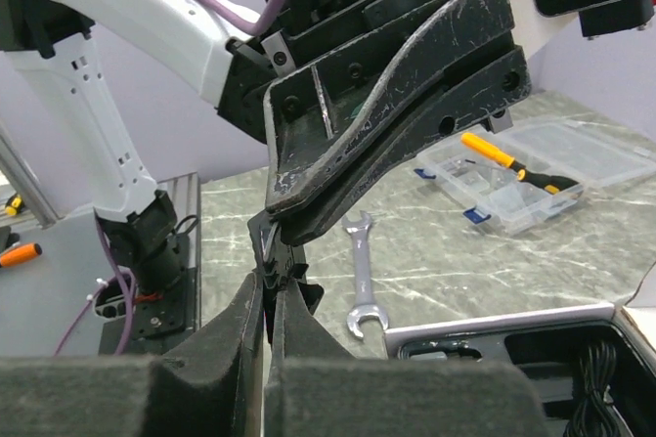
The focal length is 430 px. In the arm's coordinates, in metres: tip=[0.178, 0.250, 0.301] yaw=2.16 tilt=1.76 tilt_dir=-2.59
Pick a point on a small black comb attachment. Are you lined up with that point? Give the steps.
Small black comb attachment: at (290, 267)
Spot straight below the gripper: below the image
Offset right in the image ≈ 0.007 m
Offset up in the image ≈ -0.001 m
Image right, in the arm's axes = (cos(yaw), sin(yaw)) = (cos(2.16), sin(2.16)) = (-0.556, 0.831)
Image up, in the arm's axes = (-sin(yaw), cos(yaw)) = (-0.831, -0.556)
Move = offset right × image right + offset up × image up = 0.007 × (-0.556, 0.831) + (-0.001) × (-0.831, -0.556) = (-0.003, 0.006) m
Goal = tip + move = (0.178, 0.250) + (-0.003, 0.006) = (0.175, 0.256) m
Distance to move = √((-0.003)² + 0.006²) = 0.007 m
Lined up (within 0.02 m)? 0.007 < 0.02, so yes
